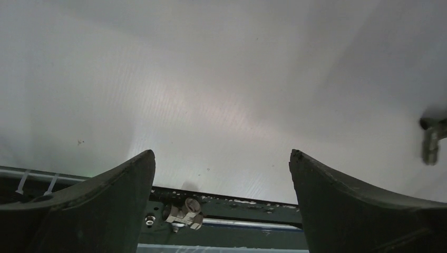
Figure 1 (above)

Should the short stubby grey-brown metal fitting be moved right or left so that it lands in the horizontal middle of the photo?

left

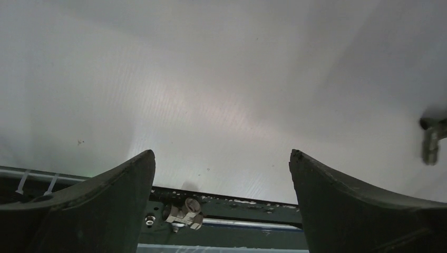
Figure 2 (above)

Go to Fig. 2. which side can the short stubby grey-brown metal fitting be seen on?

right

